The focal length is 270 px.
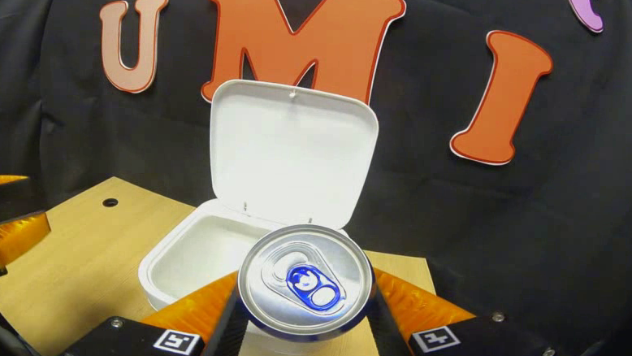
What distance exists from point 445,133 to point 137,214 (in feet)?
2.575

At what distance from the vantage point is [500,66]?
1.022ft

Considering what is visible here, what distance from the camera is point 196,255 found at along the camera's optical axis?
285mm

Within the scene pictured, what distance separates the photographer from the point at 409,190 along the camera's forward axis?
50.0 cm

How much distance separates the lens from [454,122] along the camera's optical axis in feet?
1.295

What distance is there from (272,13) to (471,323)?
1.522 feet

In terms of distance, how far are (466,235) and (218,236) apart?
21.10 inches

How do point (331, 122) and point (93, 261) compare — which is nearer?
point (331, 122)

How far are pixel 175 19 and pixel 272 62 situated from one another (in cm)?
24.4

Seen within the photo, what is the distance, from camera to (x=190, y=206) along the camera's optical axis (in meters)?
0.696

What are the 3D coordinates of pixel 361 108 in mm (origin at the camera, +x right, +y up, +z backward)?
(43, 73, -233)

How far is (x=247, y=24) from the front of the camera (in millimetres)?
353

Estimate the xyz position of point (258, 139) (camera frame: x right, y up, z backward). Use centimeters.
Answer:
(-6.2, 4.7, -27.5)

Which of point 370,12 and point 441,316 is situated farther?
point 370,12

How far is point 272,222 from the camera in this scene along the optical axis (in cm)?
32.5

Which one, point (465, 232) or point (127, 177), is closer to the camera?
point (465, 232)

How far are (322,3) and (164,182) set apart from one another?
655 mm

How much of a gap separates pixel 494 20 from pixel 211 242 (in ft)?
1.907

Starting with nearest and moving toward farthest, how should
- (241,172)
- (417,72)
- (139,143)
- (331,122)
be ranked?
(331,122), (241,172), (417,72), (139,143)

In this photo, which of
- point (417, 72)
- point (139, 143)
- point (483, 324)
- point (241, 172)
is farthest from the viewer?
point (139, 143)

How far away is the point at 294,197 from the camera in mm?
302

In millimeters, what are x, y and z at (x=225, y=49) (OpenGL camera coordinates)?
(-159, 256, -388)

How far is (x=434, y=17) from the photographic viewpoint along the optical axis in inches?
11.75
